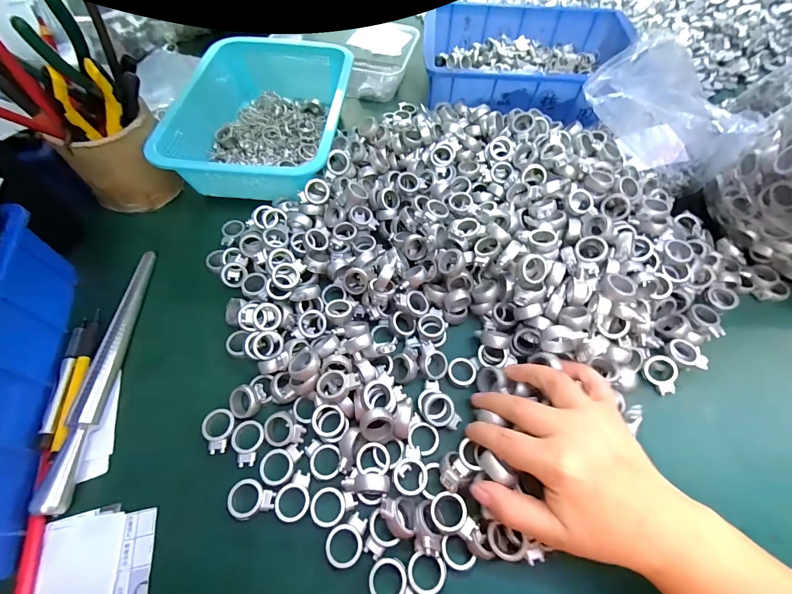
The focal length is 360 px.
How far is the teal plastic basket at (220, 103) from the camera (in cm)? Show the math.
Edges: (150, 135), (335, 135)
Real size across the line of sight ≈ 23.7 cm
Apparent size = 335 - 150 = 185 px
Distance from the camera = focal length × real size / apparent size = 360 × 23.7 / 185 = 46.1 cm
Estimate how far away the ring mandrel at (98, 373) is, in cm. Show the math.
Edges: (156, 256), (45, 516)
Real size across the line of sight ≈ 25.3 cm
Apparent size = √((156 - 45)² + (516 - 256)²) = 283 px
Distance from the camera = focal length × real size / apparent size = 360 × 25.3 / 283 = 32.2 cm
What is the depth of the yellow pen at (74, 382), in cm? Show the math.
Edges: (98, 311), (52, 453)
Real size across the line of sight ≈ 13.1 cm
Apparent size = √((98 - 52)² + (453 - 311)²) = 149 px
Distance from the camera = focal length × real size / apparent size = 360 × 13.1 / 149 = 31.7 cm
